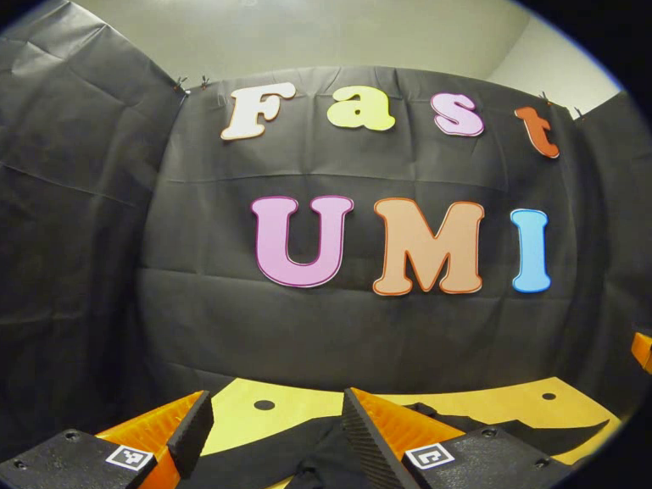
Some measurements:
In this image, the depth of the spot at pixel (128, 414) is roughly 52.0 centimetres.
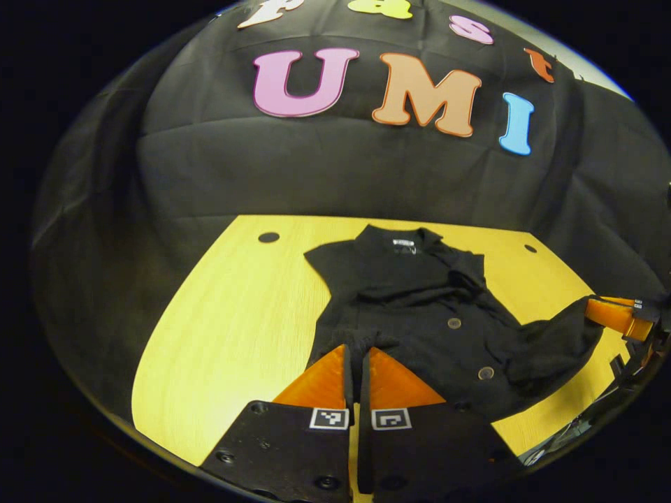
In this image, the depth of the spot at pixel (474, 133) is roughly 48.5 centimetres.
